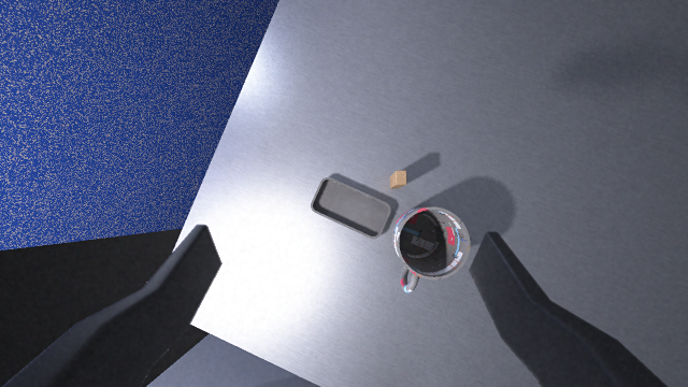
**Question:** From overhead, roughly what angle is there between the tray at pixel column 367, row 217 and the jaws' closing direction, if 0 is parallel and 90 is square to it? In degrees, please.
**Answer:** 23°

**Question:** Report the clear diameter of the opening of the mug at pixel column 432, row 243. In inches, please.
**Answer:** 3.1 inches

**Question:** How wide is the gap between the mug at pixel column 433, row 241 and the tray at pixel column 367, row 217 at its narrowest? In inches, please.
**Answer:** 0.5 inches

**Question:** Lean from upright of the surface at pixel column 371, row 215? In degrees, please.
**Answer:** 90°

